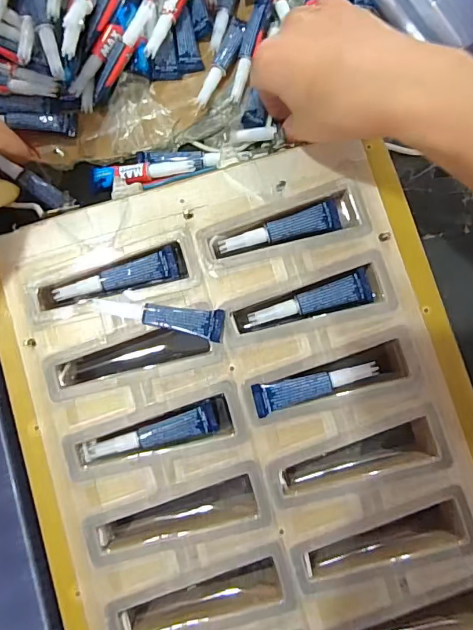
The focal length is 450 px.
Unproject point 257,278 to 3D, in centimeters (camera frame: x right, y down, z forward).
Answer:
(1.3, -2.6, 28.3)

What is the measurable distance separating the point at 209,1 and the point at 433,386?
31.5 centimetres

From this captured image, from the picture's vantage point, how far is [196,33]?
1.024 feet

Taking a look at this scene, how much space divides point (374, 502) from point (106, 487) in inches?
6.35

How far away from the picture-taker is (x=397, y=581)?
0.288 metres

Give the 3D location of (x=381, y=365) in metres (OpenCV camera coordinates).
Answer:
(0.090, 0.029, 0.289)

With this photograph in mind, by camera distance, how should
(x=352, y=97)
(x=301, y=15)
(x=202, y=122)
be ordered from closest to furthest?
(x=352, y=97) < (x=301, y=15) < (x=202, y=122)

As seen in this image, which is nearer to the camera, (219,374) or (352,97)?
(352,97)

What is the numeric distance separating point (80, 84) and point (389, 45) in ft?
0.705

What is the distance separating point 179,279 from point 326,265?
0.093 metres

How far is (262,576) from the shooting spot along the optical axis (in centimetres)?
31.8

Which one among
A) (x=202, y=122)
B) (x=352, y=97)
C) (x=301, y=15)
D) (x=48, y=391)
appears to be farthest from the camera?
(x=202, y=122)

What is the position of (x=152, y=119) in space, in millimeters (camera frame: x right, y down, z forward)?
(-62, -146, 314)

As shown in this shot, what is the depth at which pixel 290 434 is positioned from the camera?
28.5 cm

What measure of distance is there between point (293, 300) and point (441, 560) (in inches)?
6.93

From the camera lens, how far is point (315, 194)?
284 mm

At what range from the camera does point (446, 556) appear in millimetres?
289

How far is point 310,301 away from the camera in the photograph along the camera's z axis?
28.5cm

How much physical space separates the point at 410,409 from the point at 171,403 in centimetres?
14.6

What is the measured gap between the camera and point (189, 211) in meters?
0.282

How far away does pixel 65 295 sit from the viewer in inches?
11.27

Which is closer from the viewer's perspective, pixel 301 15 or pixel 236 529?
pixel 301 15

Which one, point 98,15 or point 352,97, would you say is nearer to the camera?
point 352,97
